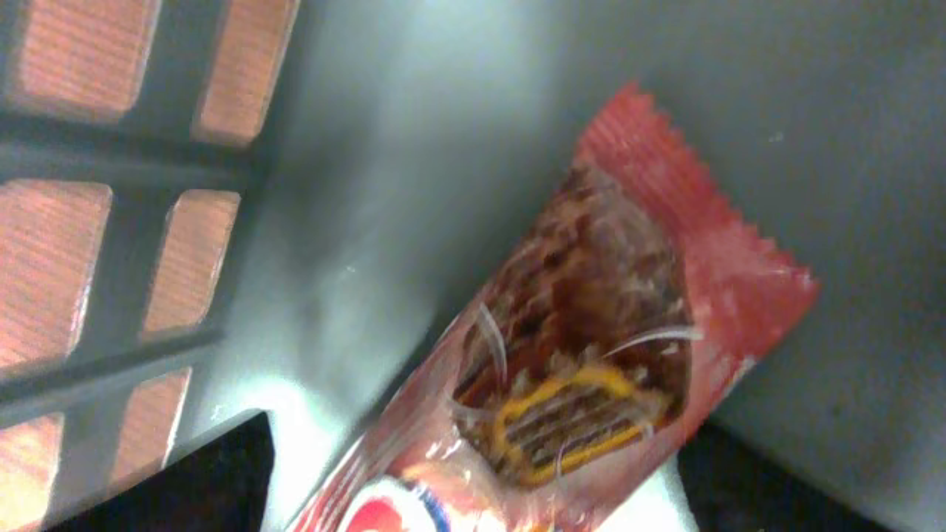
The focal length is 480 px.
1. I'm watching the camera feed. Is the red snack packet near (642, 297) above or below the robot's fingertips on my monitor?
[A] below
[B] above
[B] above
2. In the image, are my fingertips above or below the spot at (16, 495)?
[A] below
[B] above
[B] above
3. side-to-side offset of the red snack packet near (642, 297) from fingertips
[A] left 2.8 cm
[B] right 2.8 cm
[B] right 2.8 cm
